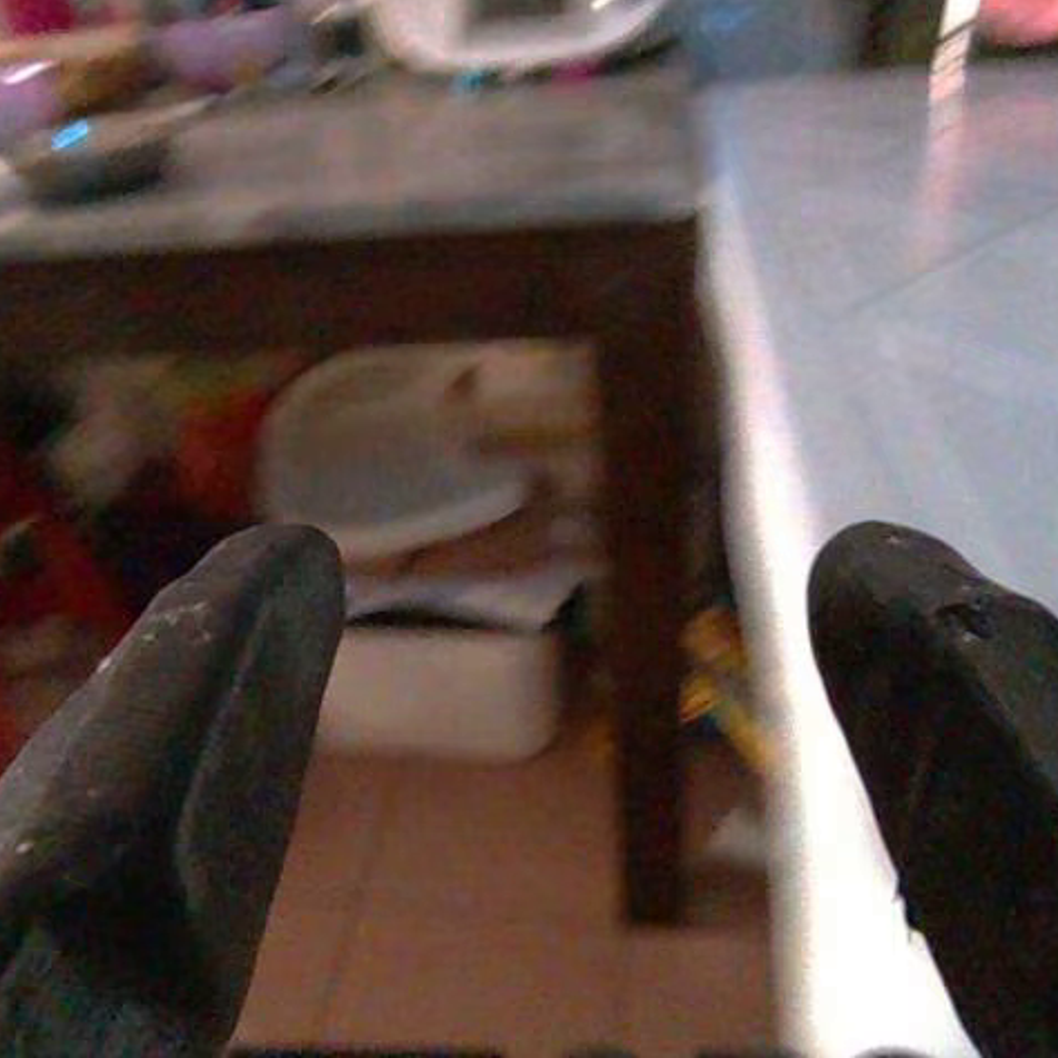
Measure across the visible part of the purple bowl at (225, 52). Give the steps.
True size: about 13.2 cm
Opposite edges: (161, 62), (287, 43)
Size in pixels = sqrt((287 - 161)^2 + (62 - 43)^2) = 127 px
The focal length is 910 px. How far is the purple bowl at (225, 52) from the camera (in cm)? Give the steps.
Distance from the camera = focal length * true size / size in pixels = 910 * 13.2 / 127 = 94.6 cm
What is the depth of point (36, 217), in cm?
54.9
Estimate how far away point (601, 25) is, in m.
0.78
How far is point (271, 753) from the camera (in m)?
0.08
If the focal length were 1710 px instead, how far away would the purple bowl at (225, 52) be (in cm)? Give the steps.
Distance from the camera = focal length * true size / size in pixels = 1710 * 13.2 / 127 = 177.7 cm
